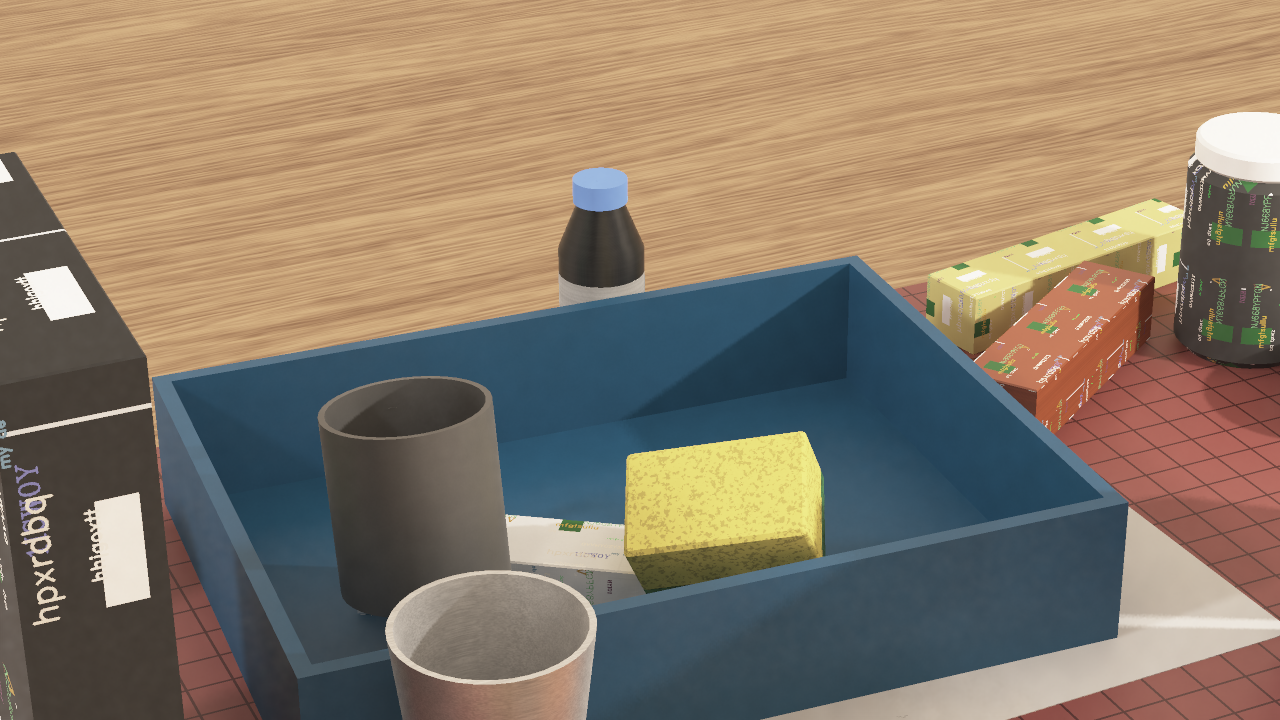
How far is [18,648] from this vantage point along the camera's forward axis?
0.95 meters

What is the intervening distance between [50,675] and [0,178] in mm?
214

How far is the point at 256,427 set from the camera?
1.40 metres

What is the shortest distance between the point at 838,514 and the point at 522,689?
0.36m

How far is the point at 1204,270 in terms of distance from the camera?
1523mm

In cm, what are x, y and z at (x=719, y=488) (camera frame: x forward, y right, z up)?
(124.3, 3.7, -6.0)

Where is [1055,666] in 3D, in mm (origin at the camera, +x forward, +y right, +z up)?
(1266, 197, -145)

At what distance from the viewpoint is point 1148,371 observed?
60.59 inches

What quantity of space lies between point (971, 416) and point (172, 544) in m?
0.42

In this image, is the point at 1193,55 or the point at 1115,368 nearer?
the point at 1115,368

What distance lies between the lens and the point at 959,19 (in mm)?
4457

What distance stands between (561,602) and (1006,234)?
2623 mm

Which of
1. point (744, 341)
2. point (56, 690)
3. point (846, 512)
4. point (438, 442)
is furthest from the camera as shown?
point (744, 341)

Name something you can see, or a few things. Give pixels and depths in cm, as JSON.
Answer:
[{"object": "mug", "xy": [412, 486], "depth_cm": 119.3}, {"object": "sponge", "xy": [722, 509], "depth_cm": 123.6}]

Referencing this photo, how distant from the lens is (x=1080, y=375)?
4.871 feet

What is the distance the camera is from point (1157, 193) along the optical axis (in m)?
3.80

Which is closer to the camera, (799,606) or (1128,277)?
(799,606)

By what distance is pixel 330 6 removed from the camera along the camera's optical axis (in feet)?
14.91
